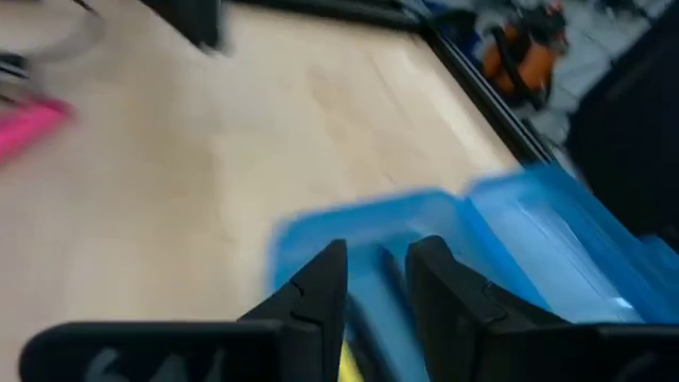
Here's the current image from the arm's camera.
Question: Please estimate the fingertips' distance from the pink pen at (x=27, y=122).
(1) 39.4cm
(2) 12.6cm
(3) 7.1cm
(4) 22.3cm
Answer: 4

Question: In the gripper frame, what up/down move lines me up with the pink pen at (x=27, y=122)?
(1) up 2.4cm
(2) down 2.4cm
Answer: 1

